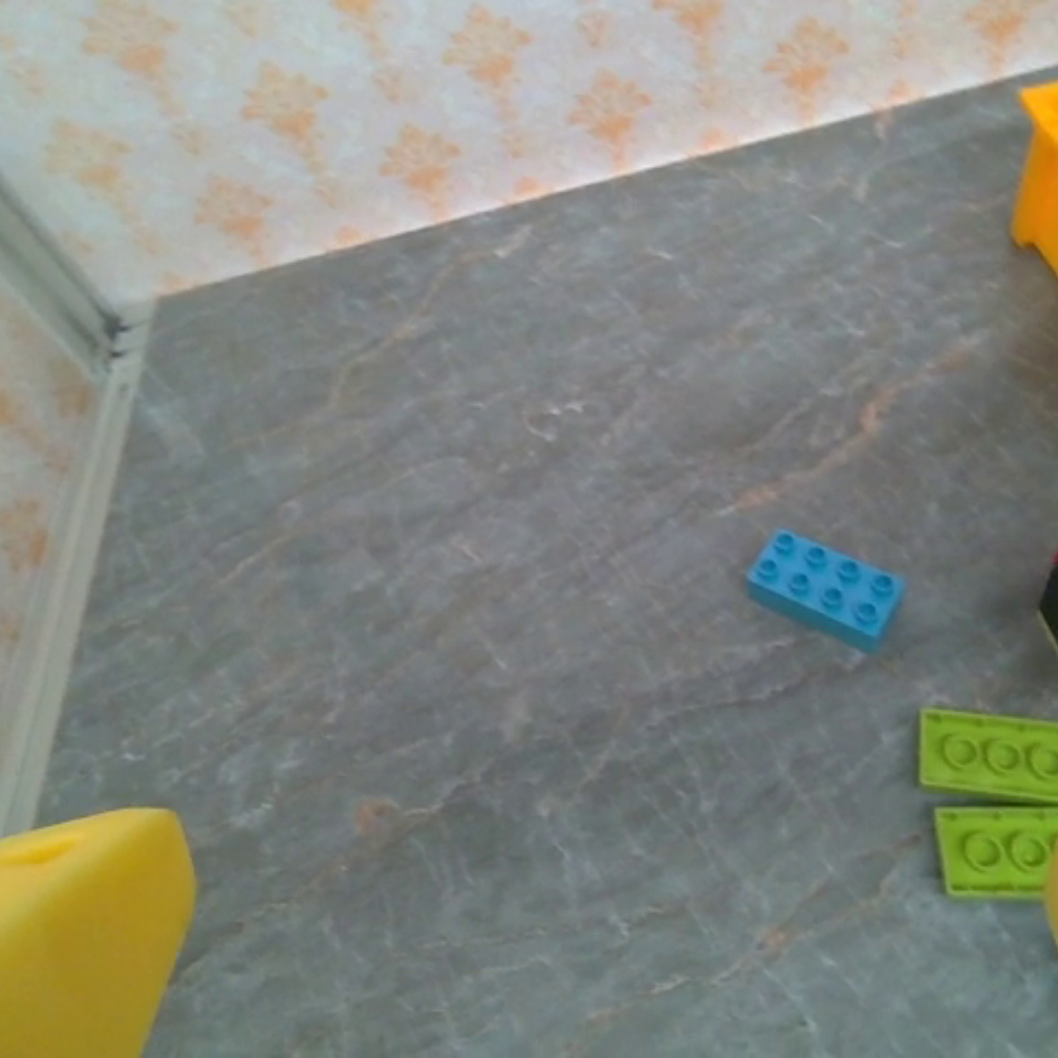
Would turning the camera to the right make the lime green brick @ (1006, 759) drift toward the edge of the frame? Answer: no
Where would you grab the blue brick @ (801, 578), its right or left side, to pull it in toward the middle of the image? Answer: left
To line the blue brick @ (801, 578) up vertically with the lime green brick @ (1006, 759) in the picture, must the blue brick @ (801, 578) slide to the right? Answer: yes
